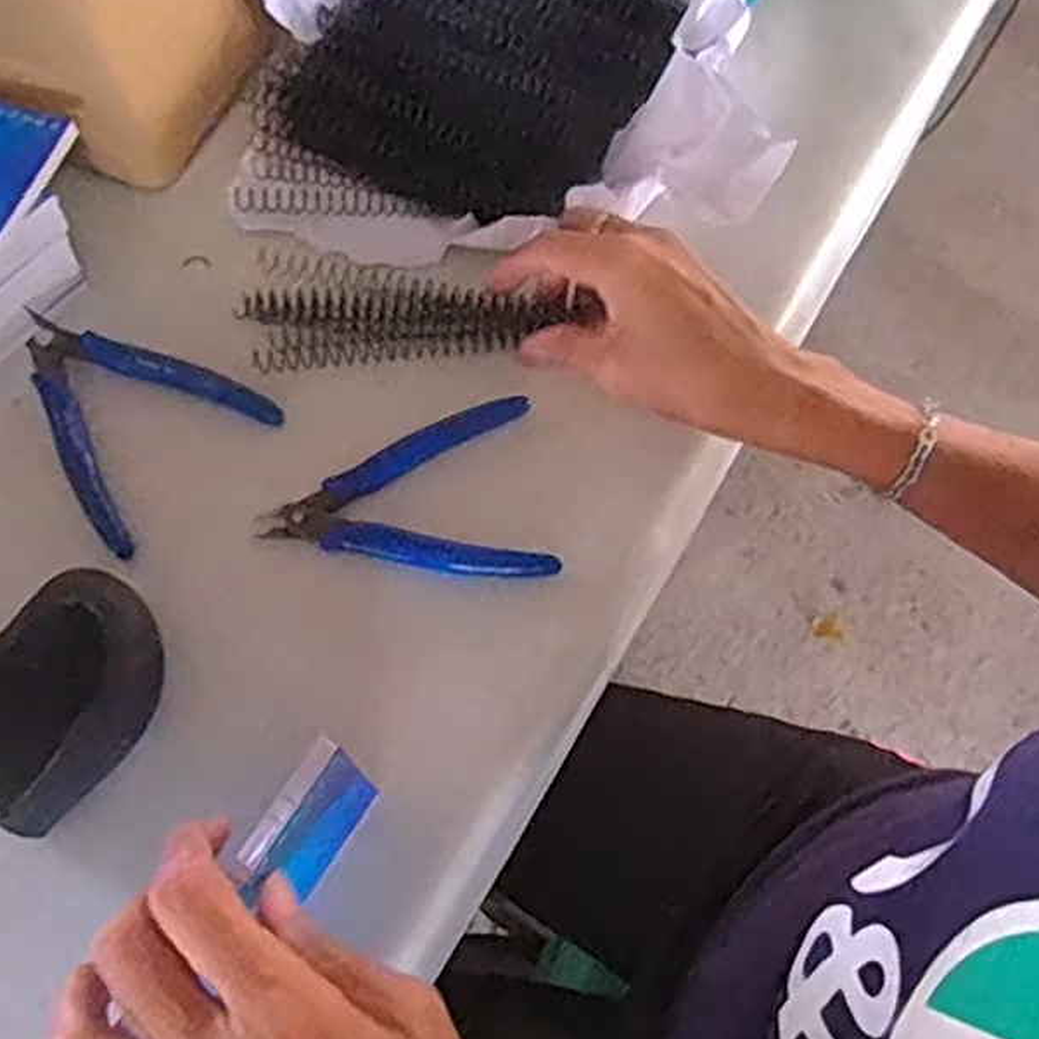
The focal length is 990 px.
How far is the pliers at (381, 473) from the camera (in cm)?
42.9
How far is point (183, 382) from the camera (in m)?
0.43
